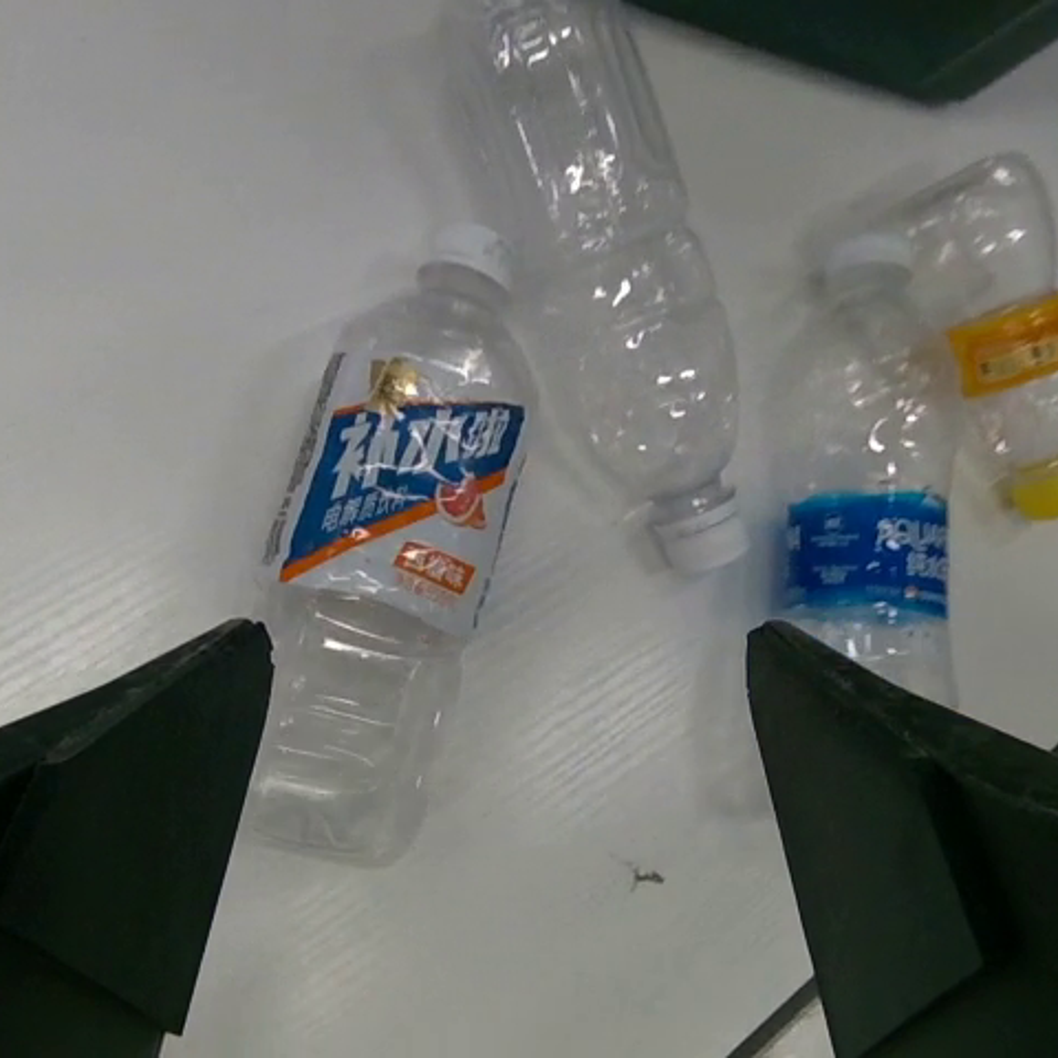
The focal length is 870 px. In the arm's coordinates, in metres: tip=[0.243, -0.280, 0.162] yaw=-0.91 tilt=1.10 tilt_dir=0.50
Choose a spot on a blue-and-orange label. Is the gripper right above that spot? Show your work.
Blue-and-orange label: pixel (391, 585)
Going straight down, the gripper lands at: (420, 663)
Error right in the picture: about -0.010 m
Error up in the picture: about 0.021 m
Picture right, in the arm's axes = (cos(yaw), sin(yaw)) = (cos(-0.91), sin(-0.91)) = (0.614, -0.790)
Picture up, in the arm's axes = (-sin(yaw), cos(yaw)) = (0.790, 0.614)
Move = error right * picture right + error up * picture up = -0.010 * (0.614, -0.790) + 0.021 * (0.790, 0.614) = (0.010, 0.021) m
Target = tip + move = (0.243, -0.280) + (0.010, 0.021) = (0.253, -0.259) m
Length of the move = sqrt(0.010^2 + 0.021^2) = 0.023 m
Lined up (within 0.02 m)? 0.023 >= 0.02, so no
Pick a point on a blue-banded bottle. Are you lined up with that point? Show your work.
Blue-banded bottle: pixel (867, 530)
Going straight down, the gripper lands at: (420, 663)
Error right in the picture: about 0.152 m
Error up in the picture: about 0.046 m
Picture right, in the arm's axes = (cos(yaw), sin(yaw)) = (cos(-0.91), sin(-0.91)) = (0.614, -0.790)
Picture up, in the arm's axes = (-sin(yaw), cos(yaw)) = (0.790, 0.614)
Move = error right * picture right + error up * picture up = 0.152 * (0.614, -0.790) + 0.046 * (0.790, 0.614) = (0.130, -0.092) m
Target = tip + move = (0.243, -0.280) + (0.130, -0.092) = (0.373, -0.372) m
Length of the move = sqrt(0.130^2 + (-0.092)^2) = 0.159 m
Lined up (within 0.02 m)? 0.159 >= 0.02, so no
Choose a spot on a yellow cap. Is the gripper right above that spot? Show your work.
Yellow cap: pixel (1054, 488)
Going straight down, the gripper lands at: (420, 663)
Error right in the picture: about 0.267 m
Error up in the picture: about 0.075 m
Picture right, in the arm's axes = (cos(yaw), sin(yaw)) = (cos(-0.91), sin(-0.91)) = (0.614, -0.790)
Picture up, in the arm's axes = (-sin(yaw), cos(yaw)) = (0.790, 0.614)
Move = error right * picture right + error up * picture up = 0.267 * (0.614, -0.790) + 0.075 * (0.790, 0.614) = (0.223, -0.165) m
Target = tip + move = (0.243, -0.280) + (0.223, -0.165) = (0.466, -0.445) m
Length of the move = sqrt(0.223^2 + (-0.165)^2) = 0.277 m
Lined up (within 0.02 m)? 0.277 >= 0.02, so no
